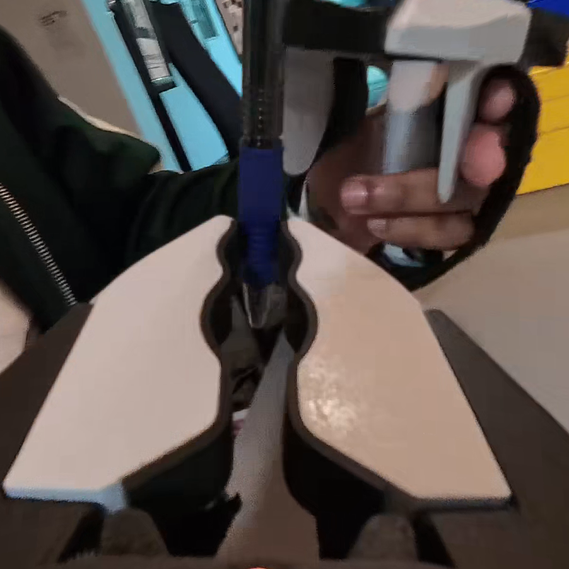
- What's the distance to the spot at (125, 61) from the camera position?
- Depth: 158.3 inches.
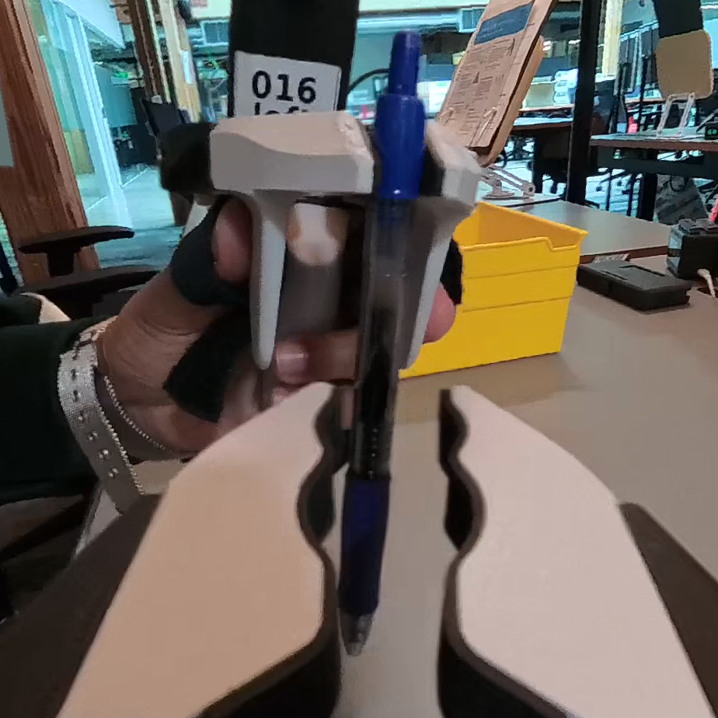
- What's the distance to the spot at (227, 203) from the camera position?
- Depth: 6.5 inches.
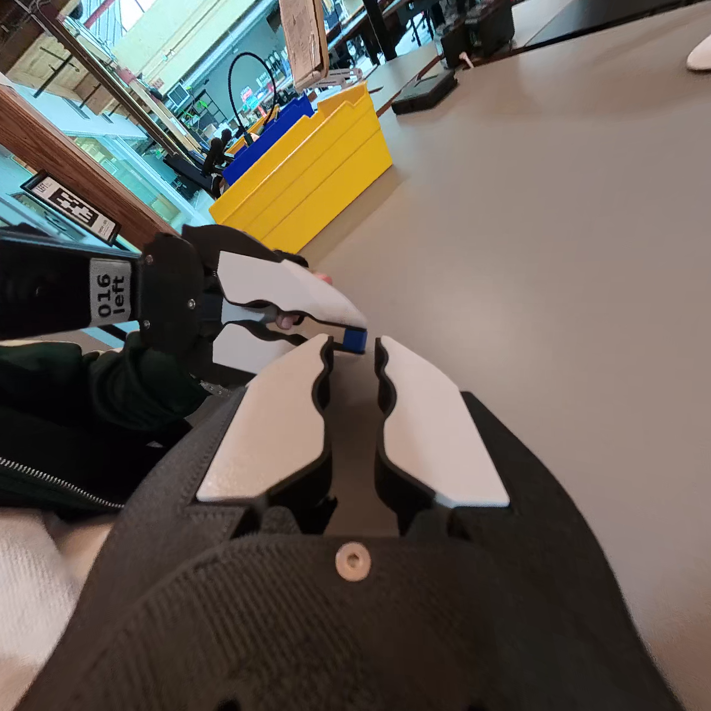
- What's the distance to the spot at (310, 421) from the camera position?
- Depth: 3.3 inches.
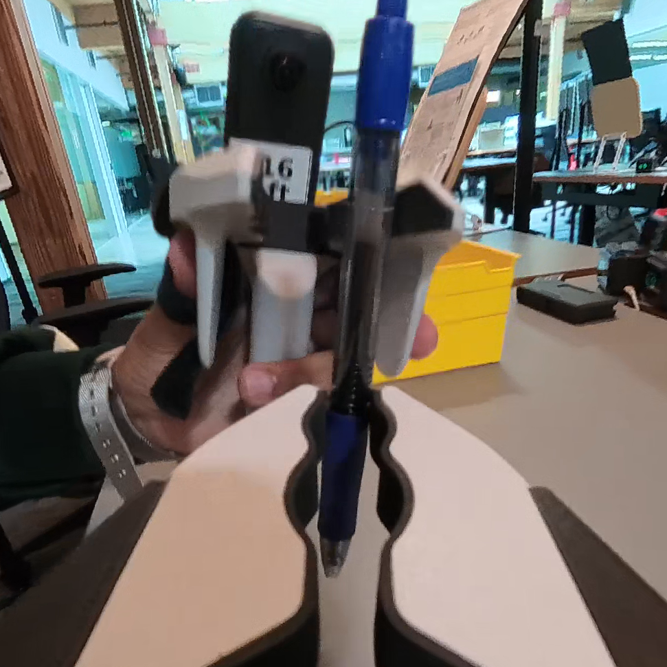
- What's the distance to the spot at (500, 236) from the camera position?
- Depth: 49.8 inches.
